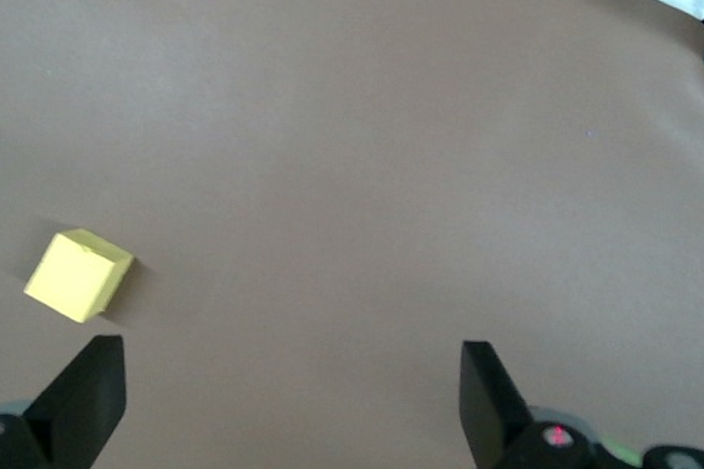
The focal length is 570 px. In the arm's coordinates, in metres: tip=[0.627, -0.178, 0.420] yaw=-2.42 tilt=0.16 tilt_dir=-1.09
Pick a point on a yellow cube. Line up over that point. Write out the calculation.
Yellow cube: at (77, 278)
Where the gripper would land: (304, 245)
Error right in the picture ≈ -0.208 m
Error up in the picture ≈ -0.022 m
Picture right, in the arm's axes = (cos(yaw), sin(yaw)) = (cos(-2.42), sin(-2.42)) = (-0.751, -0.661)
Picture up, in the arm's axes = (-sin(yaw), cos(yaw)) = (0.661, -0.751)
Move = error right * picture right + error up * picture up = -0.208 * (-0.751, -0.661) + (-0.022) * (0.661, -0.751) = (0.142, 0.154) m
Target = tip + move = (0.627, -0.178) + (0.142, 0.154) = (0.769, -0.024) m
Length of the move = sqrt(0.142^2 + 0.154^2) = 0.209 m
Lined up to begin with (within 0.02 m)? 0.209 >= 0.02, so no
